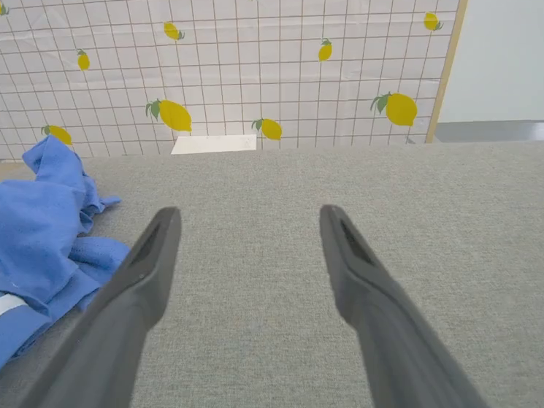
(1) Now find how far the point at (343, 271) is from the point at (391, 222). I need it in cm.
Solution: roughly 25.5 cm
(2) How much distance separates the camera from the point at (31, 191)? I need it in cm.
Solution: roughly 26.0 cm
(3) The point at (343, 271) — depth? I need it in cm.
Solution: roughly 8.7 cm
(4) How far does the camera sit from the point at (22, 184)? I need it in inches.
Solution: roughly 10.4 in
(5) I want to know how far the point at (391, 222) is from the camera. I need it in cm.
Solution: roughly 32.6 cm
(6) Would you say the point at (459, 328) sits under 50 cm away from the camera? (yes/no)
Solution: yes
